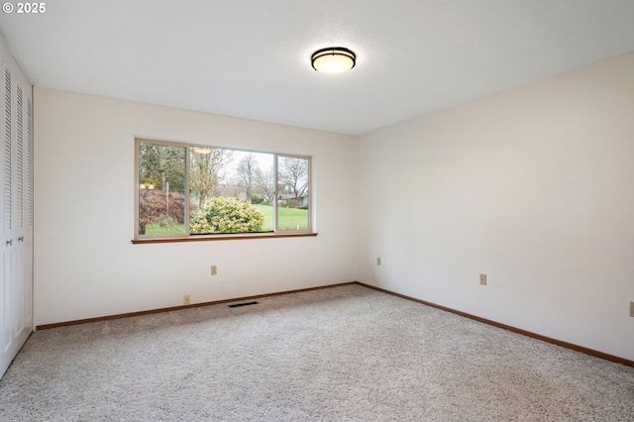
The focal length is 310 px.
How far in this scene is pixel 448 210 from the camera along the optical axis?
3.68 meters

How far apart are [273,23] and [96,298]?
10.4ft

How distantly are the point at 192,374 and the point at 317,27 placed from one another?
2523mm

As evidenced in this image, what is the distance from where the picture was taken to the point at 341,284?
493 centimetres

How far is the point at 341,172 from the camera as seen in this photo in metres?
5.00

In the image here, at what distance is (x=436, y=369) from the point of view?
2299mm

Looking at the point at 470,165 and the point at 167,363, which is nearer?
the point at 167,363

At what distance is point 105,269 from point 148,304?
580 mm

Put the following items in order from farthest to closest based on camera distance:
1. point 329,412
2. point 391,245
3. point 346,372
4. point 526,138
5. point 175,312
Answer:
1. point 391,245
2. point 175,312
3. point 526,138
4. point 346,372
5. point 329,412

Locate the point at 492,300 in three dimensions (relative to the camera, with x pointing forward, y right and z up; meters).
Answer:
(3.22, 1.81, -0.92)

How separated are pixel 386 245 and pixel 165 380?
321 cm

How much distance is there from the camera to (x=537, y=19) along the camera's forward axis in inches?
77.5

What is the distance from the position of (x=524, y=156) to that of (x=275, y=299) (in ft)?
10.6

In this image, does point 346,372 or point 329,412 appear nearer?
point 329,412

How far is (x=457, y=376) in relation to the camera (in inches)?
86.0

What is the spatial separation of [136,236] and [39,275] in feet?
2.91

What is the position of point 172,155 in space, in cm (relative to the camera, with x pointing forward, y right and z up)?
(377, -174, 67)

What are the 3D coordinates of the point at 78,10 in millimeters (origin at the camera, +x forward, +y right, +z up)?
(1887, -1434, 1208)

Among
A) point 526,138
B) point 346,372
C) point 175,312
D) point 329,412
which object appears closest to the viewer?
point 329,412

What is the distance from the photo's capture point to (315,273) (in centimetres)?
470

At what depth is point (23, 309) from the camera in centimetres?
267

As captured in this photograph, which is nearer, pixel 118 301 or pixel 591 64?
pixel 591 64

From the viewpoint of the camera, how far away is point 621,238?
2.42 meters
